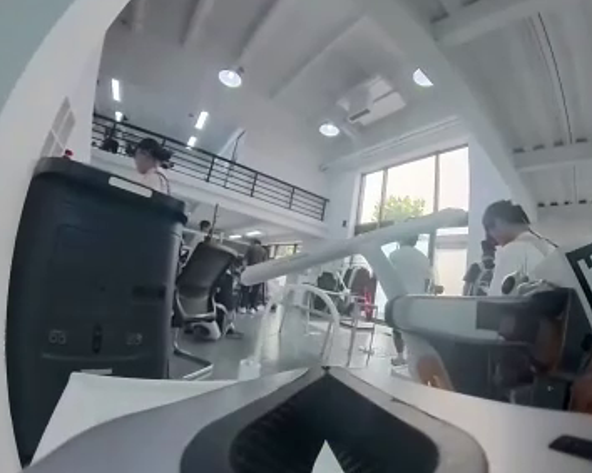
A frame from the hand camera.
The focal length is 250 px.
front-most of the point at (454, 196), the point at (490, 157) - The point at (490, 157).
camera depth of the point at (447, 164) - 4.9 m.
the point at (512, 59) camera depth - 1.2 m.
